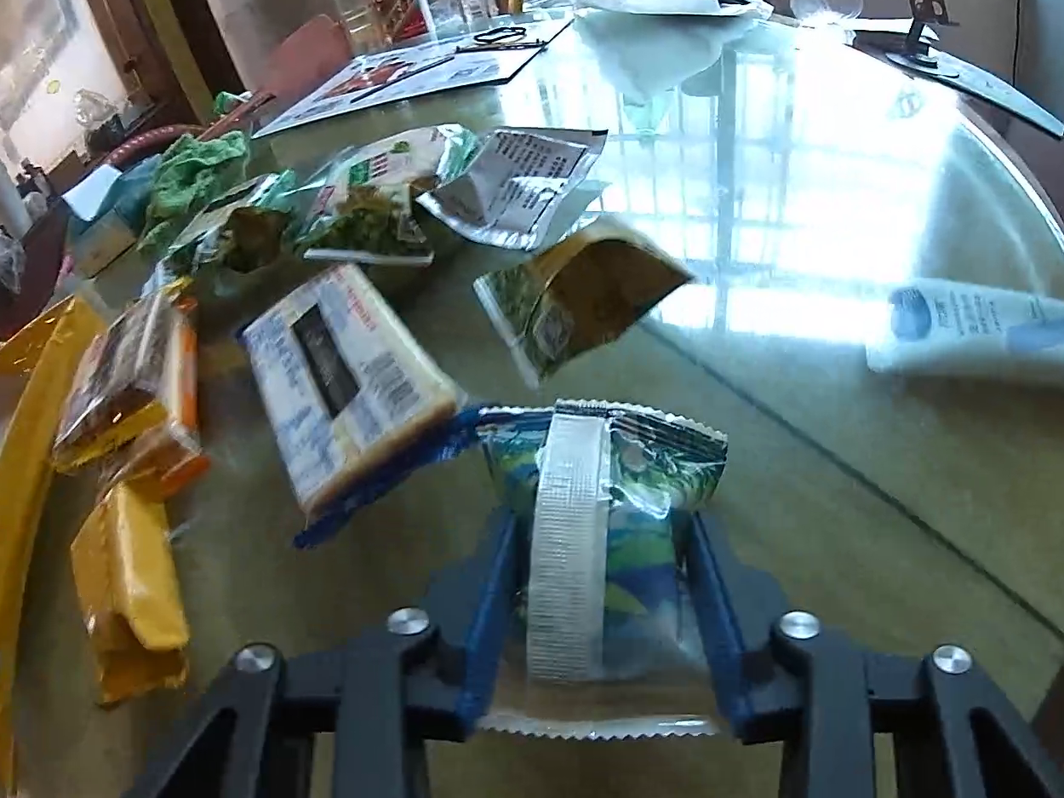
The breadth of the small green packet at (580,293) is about 0.03 m.
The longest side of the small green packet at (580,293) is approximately 0.06 m.
